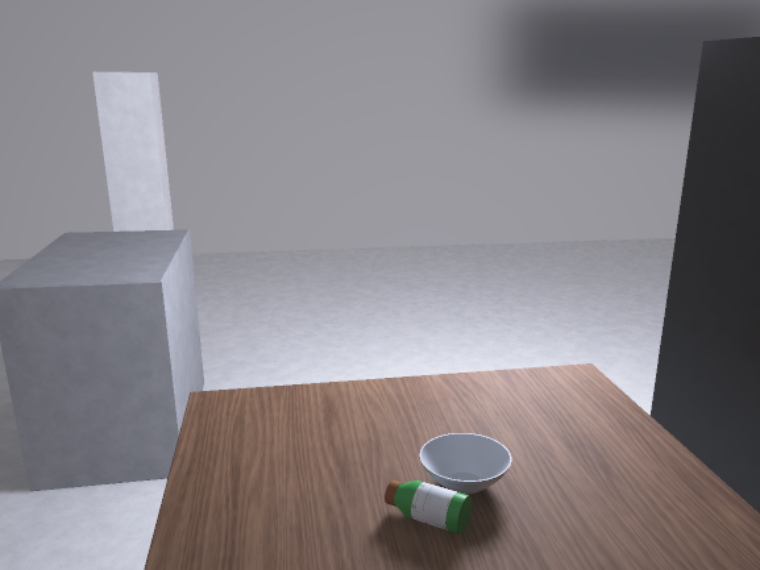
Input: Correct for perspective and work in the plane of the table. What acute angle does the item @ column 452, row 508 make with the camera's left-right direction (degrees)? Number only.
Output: 30
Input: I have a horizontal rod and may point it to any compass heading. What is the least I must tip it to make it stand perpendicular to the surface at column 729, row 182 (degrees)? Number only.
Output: 0
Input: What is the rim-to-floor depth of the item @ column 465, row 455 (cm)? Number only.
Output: 4.2
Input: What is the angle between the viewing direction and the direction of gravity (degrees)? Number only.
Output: 73
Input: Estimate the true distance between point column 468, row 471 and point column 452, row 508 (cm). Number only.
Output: 14.5
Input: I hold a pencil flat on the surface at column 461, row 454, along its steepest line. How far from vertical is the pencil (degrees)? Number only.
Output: 43
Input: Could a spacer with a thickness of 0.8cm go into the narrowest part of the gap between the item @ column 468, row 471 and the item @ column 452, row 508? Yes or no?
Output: Yes
